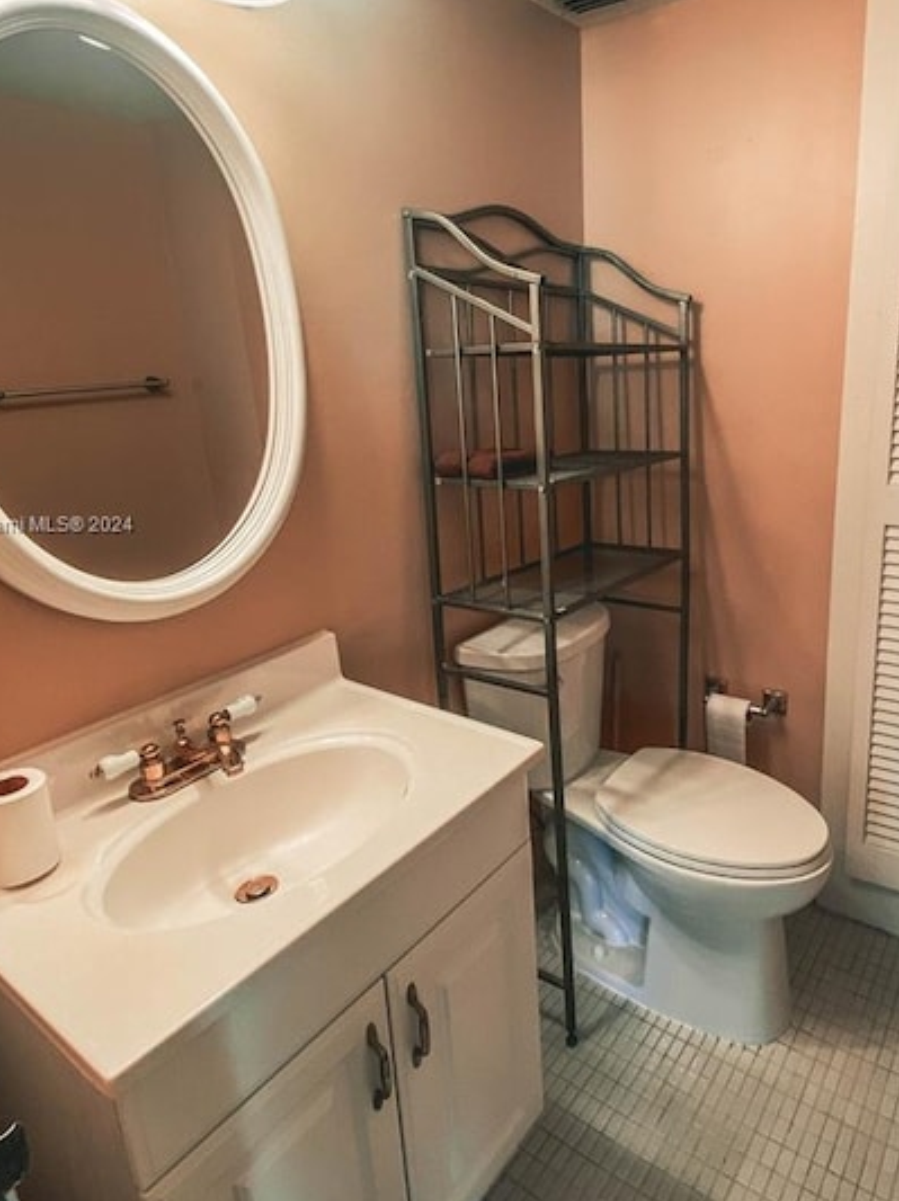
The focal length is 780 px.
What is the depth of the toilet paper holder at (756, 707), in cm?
196.9
